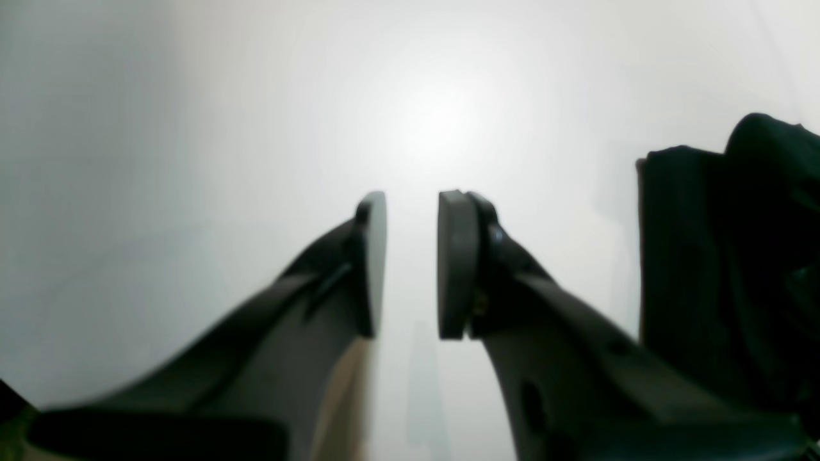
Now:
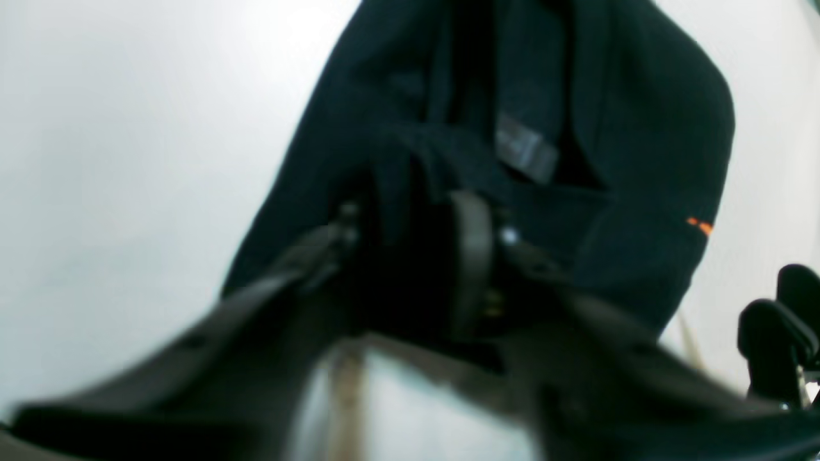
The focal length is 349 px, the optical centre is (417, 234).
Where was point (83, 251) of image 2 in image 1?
[424, 415]
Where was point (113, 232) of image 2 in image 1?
[443, 401]
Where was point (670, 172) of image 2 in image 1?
out of view
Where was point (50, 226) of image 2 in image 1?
[408, 395]
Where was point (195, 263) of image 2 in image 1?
[490, 430]
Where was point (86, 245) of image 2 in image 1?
[427, 411]
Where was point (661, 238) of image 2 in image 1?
out of view
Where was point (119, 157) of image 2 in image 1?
[454, 347]
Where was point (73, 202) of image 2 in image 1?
[423, 378]
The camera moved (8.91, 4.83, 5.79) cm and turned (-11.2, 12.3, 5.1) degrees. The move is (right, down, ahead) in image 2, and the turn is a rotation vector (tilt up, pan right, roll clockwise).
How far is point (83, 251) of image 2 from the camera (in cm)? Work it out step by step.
In image 1: (424, 415)
Lens distortion: small
Without the rotation = (424, 415) rotated by (11.2, -12.3, -5.1) degrees = (363, 339)
Parallax in x = 363 − 83 = 280 px
Pixels from centre = 363 − 417 = -54 px
Depth = (focal length × move right − pixels from centre × move ahead) / parallax = (349 × 8.91 − (-54) × 5.79) / 280 = (3109.59 − (-312.66)) / 280 = 3422.25 / 280 = 12.2 cm
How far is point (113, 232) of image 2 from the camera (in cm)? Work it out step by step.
In image 1: (443, 401)
Lens distortion: small
Without the rotation = (443, 401) rotated by (11.2, -12.3, -5.1) degrees = (379, 324)
Parallax in x = 379 − 113 = 266 px
Pixels from centre = 379 − 417 = -38 px
Depth = (focal length × move right − pixels from centre × move ahead) / parallax = (349 × 8.91 − (-38) × 5.79) / 266 = (3109.59 − (-220.02)) / 266 = 3329.61 / 266 = 12.5 cm
